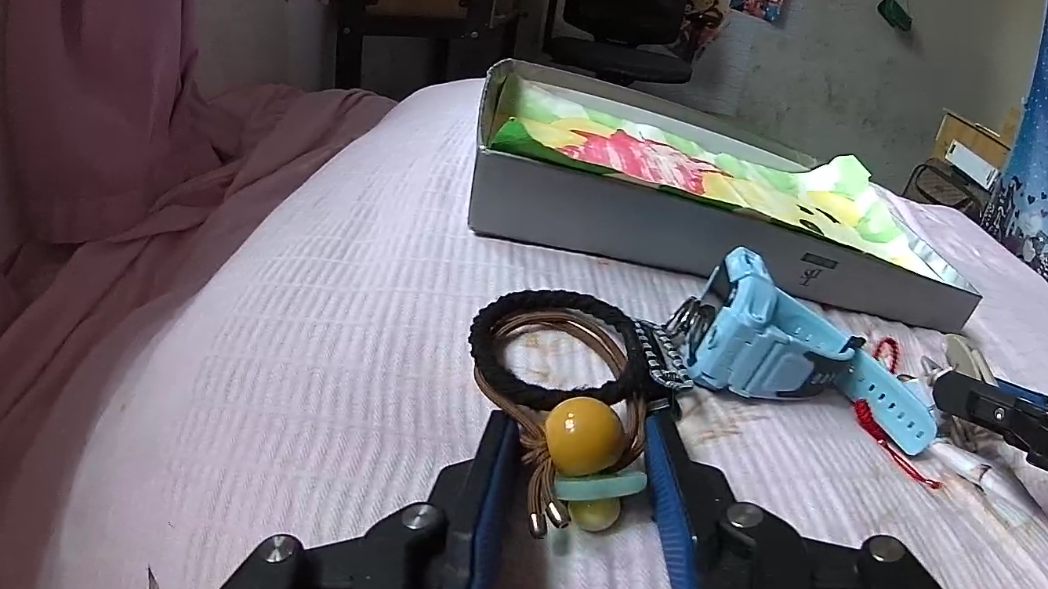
If you numbered the blue watch and the yellow bead at (582, 429) from right to left, which would get number 1: the yellow bead at (582, 429) or the blue watch?
the blue watch
If sunlight bounced off a mirror at the yellow bead at (582, 429) and landed on the blue watch, which way in the frame would the reflected light travel, right or left?
right
